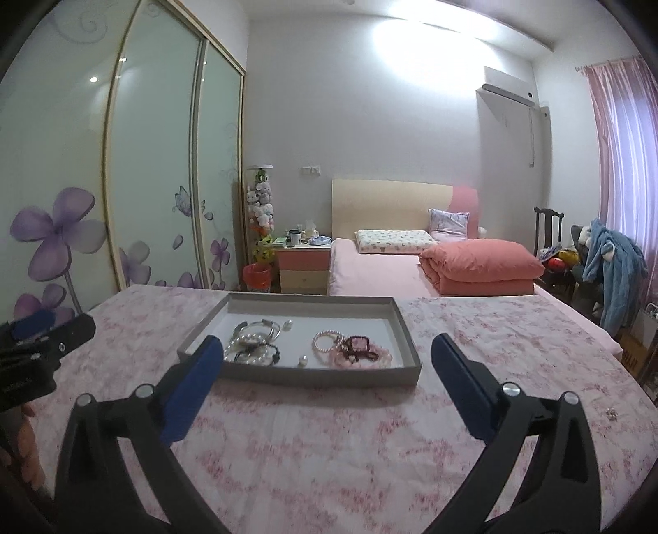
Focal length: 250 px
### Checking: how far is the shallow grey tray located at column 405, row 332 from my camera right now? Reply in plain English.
The depth is 0.370 metres.

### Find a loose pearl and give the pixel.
column 303, row 360

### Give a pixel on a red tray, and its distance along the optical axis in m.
No red tray in view, so I can't say.

